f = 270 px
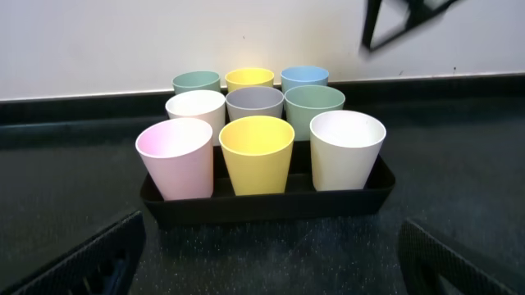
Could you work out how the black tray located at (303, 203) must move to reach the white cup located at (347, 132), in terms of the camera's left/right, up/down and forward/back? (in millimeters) 53 mm to the right, 74 mm up and 24 mm forward
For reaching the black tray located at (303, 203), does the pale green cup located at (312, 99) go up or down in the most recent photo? down
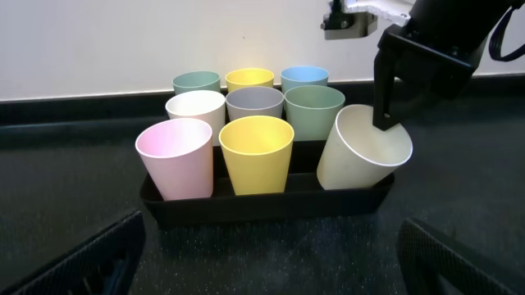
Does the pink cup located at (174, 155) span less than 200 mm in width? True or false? true
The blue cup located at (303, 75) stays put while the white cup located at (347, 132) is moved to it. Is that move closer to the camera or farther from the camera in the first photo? farther
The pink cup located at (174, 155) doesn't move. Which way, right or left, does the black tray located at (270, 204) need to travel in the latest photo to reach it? left
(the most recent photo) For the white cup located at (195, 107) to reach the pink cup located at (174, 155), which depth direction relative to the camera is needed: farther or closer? closer
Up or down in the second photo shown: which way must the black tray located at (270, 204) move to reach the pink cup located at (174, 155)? up
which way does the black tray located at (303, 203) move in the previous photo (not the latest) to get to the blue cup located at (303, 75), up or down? up
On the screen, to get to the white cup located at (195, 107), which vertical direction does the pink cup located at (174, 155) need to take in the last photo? up
